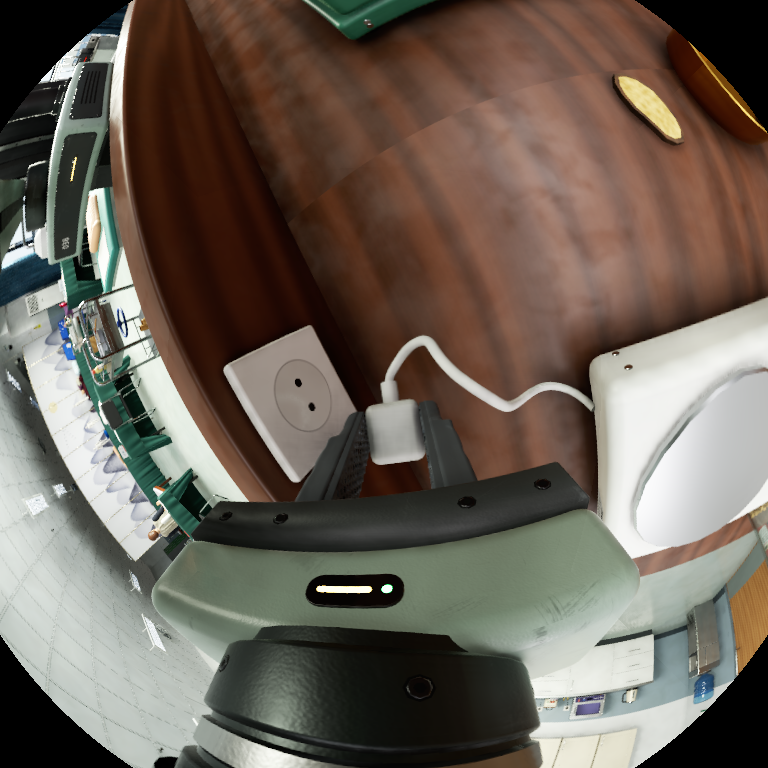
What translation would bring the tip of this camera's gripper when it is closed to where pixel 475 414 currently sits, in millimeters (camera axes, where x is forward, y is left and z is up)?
(48, -73, 0)

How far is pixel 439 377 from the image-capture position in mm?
230

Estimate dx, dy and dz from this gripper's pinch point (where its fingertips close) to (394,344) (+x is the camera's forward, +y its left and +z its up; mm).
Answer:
(50, -2, 60)

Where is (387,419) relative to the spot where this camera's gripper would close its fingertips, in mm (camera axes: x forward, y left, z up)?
(-10, 5, 4)

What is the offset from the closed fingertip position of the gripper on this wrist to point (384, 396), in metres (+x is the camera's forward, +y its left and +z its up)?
(0.000, 0.007, 0.018)

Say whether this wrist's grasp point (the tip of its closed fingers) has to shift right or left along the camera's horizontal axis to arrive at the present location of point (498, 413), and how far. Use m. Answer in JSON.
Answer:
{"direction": "right", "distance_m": 0.091}

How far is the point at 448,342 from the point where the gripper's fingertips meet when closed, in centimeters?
8.0

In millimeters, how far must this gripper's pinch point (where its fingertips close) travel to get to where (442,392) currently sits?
70

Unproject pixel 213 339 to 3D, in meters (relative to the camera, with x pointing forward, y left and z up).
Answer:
(0.142, 0.101, 0.026)

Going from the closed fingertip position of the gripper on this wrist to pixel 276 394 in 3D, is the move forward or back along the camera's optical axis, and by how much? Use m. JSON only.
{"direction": "back", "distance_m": 0.022}

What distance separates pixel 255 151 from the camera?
19.4 cm

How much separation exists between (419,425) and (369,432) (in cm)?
3.2

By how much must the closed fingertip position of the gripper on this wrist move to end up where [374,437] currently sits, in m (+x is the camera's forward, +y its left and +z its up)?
(-0.011, 0.013, -0.008)

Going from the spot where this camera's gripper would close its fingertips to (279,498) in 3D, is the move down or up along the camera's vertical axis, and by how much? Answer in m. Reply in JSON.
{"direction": "down", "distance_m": 0.044}

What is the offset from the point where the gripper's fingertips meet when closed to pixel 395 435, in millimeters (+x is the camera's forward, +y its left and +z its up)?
(-12, 0, -6)

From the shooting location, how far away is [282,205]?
0.701 ft

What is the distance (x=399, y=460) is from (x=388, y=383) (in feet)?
0.167

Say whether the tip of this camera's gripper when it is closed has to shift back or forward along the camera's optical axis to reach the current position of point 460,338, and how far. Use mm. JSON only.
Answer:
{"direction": "forward", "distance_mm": 25}

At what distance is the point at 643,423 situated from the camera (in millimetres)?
109

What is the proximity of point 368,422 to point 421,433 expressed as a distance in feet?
0.114
